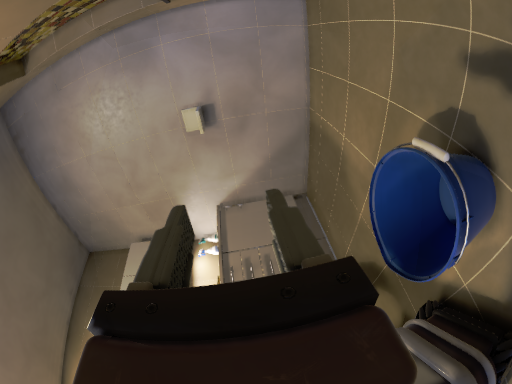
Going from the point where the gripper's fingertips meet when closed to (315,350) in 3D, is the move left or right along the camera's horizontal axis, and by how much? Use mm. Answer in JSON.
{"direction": "right", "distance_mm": 34}

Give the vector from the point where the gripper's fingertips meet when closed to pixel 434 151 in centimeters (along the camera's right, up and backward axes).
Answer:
(32.1, 8.4, -11.2)

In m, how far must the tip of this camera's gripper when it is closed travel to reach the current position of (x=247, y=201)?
1.761

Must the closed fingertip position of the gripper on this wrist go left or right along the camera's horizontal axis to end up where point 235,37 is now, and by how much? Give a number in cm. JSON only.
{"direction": "left", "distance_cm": 10.5}

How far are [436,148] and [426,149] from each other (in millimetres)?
22

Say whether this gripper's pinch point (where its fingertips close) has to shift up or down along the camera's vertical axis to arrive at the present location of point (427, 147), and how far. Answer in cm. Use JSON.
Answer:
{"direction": "up", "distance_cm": 9.3}

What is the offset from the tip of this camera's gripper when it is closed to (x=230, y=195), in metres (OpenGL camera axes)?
(-0.202, -0.014, -1.684)

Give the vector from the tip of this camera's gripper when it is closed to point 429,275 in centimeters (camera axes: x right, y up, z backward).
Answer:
(35.6, -14.6, -13.9)

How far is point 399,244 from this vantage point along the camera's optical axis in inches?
17.39

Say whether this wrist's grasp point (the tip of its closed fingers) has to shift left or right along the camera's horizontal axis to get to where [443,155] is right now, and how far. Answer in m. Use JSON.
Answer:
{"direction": "right", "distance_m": 0.324}

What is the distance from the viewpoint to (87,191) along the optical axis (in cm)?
153.8

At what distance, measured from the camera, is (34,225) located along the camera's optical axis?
48.83 inches

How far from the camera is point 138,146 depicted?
1.397 metres

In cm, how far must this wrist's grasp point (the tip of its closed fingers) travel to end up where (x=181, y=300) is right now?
9.5

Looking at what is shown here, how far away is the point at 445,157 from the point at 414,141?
0.253 ft

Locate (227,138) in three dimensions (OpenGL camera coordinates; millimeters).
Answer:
(-207, 388, -1494)

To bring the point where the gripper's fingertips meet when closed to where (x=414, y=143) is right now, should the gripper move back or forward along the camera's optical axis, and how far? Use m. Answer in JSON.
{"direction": "forward", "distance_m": 0.159}

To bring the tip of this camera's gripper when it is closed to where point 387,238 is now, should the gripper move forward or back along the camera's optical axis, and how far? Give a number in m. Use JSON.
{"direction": "forward", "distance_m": 0.310}

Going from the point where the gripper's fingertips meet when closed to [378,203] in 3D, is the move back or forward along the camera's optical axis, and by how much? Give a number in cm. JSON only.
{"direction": "forward", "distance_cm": 33.0}
